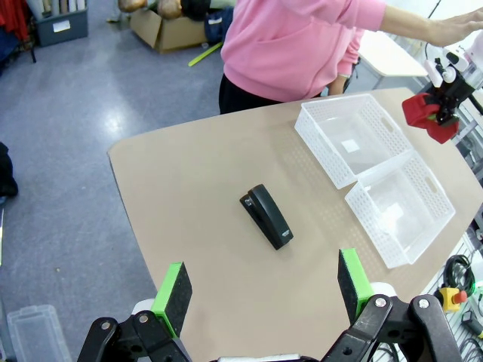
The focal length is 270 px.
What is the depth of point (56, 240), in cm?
115.8
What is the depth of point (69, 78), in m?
1.743
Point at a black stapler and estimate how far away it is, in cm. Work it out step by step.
Position in the image: (257, 201)
Edges: (250, 191), (288, 242)
Size in pixels = sqrt((288 - 250)**2 + (242 - 191)**2) = 64 px
Actual size ~ 11.2 cm
Depth = focal length * actual size / size in pixels = 270 * 11.2 / 64 = 47.2 cm
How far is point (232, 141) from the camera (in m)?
0.591
